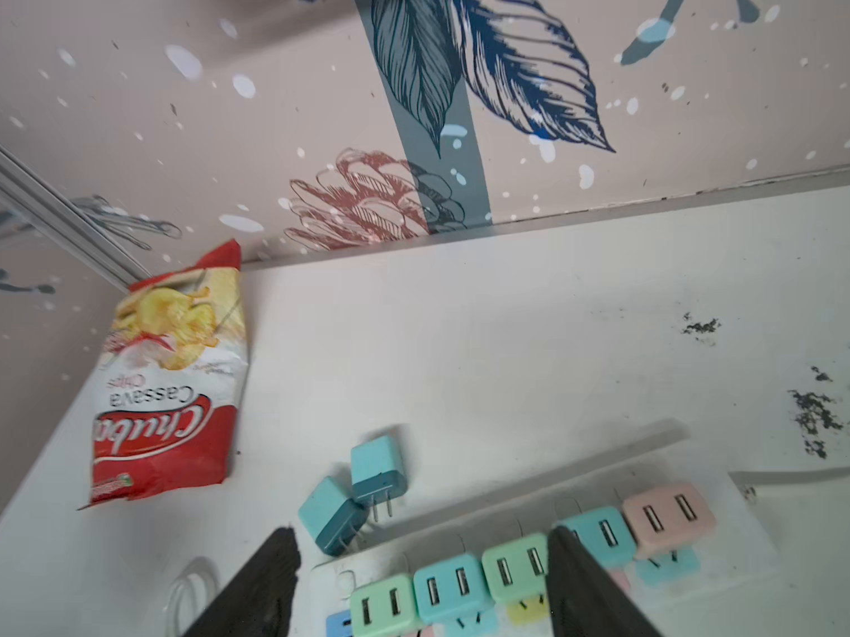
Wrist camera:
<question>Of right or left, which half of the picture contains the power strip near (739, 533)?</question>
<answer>Right.</answer>
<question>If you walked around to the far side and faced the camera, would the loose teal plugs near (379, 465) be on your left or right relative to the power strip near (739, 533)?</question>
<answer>Right.</answer>
